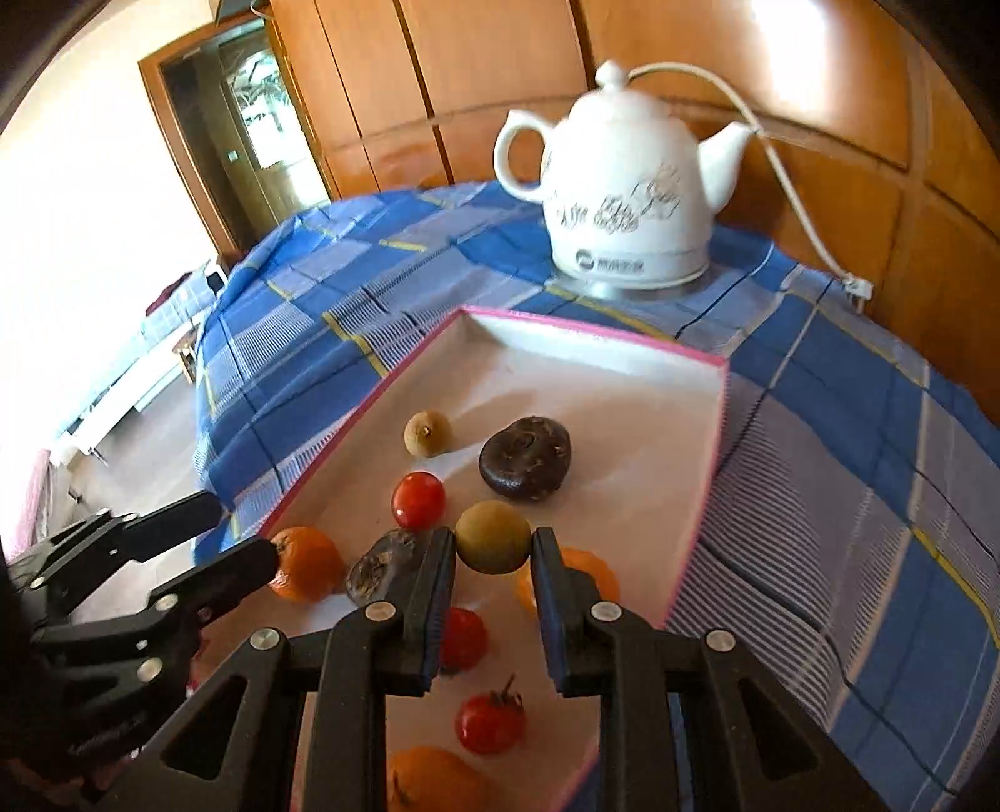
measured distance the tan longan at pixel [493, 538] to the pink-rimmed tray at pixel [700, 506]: 0.09m
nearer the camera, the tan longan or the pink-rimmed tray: the tan longan
